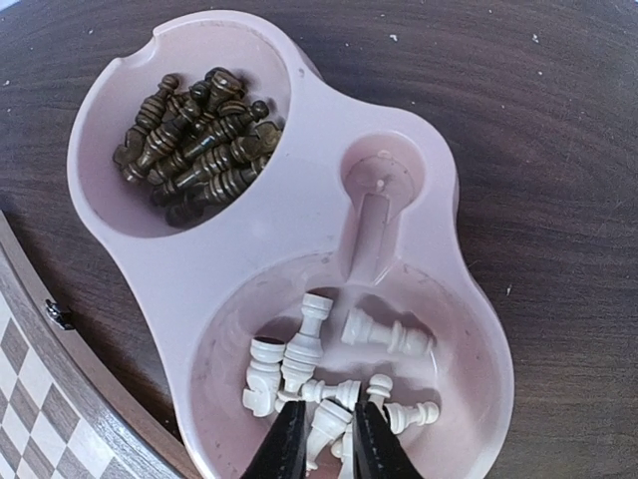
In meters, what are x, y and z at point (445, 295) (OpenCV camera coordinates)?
(0.046, 0.022, 0.122)

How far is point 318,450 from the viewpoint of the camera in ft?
0.430

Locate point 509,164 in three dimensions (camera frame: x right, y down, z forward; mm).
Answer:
(109, -43, 175)

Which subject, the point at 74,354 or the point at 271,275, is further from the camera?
the point at 74,354

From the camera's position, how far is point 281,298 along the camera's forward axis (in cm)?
14.6

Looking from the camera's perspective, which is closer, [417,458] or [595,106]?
[417,458]

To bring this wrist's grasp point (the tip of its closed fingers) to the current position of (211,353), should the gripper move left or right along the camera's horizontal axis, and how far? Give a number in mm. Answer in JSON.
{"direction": "left", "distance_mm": 48}

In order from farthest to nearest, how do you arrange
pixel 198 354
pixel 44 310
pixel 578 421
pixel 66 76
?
pixel 66 76
pixel 44 310
pixel 578 421
pixel 198 354

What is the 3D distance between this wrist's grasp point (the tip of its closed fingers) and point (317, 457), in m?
0.064

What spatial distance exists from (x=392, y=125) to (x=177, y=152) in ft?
0.383

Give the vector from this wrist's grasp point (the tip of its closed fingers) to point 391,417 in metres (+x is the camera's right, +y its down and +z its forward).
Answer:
(0.027, 0.022, 0.036)

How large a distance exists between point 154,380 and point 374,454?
0.158m

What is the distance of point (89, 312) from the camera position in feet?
0.594

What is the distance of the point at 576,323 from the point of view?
0.511 feet

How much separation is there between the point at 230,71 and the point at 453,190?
139mm

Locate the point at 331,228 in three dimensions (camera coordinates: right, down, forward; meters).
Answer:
(0.003, -0.003, 0.126)

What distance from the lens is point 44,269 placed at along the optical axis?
190mm

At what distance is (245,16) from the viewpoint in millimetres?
148

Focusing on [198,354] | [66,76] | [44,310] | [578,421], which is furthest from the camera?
[66,76]

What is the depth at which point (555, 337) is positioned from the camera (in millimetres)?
156

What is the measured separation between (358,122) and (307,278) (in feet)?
0.223

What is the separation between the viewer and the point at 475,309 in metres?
0.116

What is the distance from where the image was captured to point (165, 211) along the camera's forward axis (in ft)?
0.578

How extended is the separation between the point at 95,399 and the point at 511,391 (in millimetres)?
210

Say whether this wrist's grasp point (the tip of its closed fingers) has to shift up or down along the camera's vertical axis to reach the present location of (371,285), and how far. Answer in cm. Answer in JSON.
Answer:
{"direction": "up", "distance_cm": 3.2}

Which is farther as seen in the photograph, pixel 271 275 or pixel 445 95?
pixel 445 95

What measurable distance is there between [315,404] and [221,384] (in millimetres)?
43
